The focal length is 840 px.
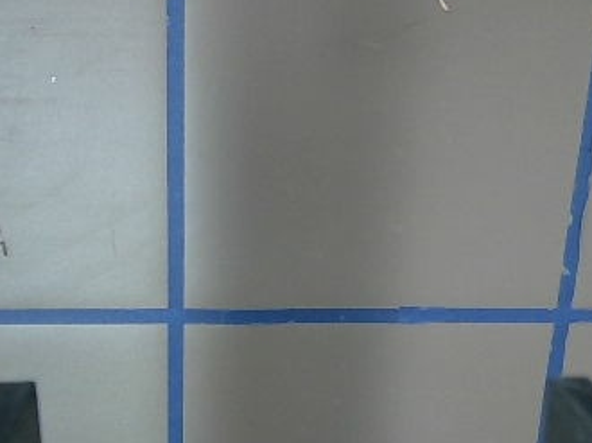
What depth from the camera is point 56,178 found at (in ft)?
1.473

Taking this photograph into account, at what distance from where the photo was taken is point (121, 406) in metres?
0.497

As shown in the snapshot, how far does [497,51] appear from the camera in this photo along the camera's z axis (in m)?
0.450

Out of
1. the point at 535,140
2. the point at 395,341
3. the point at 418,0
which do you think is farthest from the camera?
the point at 395,341

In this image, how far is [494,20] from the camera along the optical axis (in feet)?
1.459

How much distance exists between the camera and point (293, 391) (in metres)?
0.504

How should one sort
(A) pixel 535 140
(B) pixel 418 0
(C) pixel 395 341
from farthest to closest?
(C) pixel 395 341, (A) pixel 535 140, (B) pixel 418 0

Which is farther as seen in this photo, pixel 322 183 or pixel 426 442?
pixel 426 442

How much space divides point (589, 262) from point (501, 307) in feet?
0.181

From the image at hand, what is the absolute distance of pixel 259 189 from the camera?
1.513ft

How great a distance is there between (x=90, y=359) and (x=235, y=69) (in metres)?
0.189

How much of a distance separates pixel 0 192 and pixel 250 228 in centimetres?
13.8

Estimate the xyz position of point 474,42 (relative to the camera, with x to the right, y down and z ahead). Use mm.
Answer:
(93, -94, 447)

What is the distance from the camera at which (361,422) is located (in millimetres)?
515

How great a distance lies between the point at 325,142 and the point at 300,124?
0.056 feet

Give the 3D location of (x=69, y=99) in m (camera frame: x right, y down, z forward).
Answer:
(-0.120, -0.065, 0.436)

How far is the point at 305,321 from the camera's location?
490 millimetres

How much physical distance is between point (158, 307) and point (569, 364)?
24.6 cm

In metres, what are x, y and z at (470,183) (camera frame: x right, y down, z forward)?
(0.096, -0.021, 0.472)

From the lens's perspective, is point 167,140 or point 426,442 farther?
point 426,442

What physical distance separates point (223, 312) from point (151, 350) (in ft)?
0.158

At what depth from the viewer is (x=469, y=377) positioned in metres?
0.511
